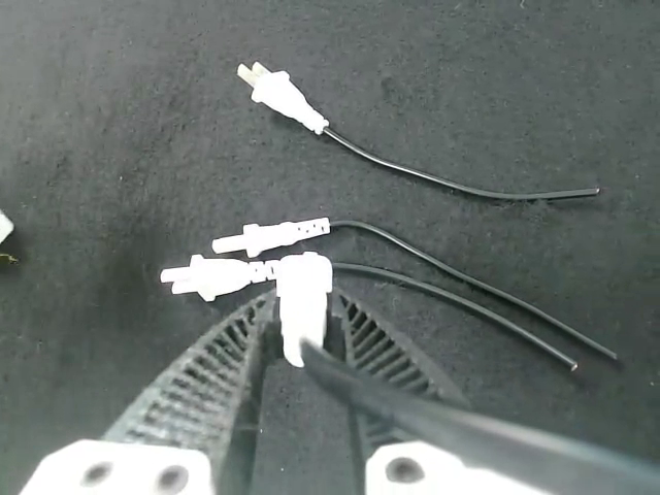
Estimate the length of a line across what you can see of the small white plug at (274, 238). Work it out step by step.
Real span ≈ 5.2 cm
Opposite edges: (212, 244), (324, 234)
Apparent span = √((324 - 212)² + (244 - 234)²) = 112 px
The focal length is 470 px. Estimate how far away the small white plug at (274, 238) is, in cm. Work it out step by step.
Depth = focal length · real span / apparent span = 470 · 5.2 / 112 = 21.8 cm
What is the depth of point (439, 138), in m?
0.22
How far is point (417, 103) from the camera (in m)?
0.23
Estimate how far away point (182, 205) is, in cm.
23.9
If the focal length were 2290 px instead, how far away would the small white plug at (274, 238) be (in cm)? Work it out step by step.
Depth = focal length · real span / apparent span = 2290 · 5.2 / 112 = 106.3 cm
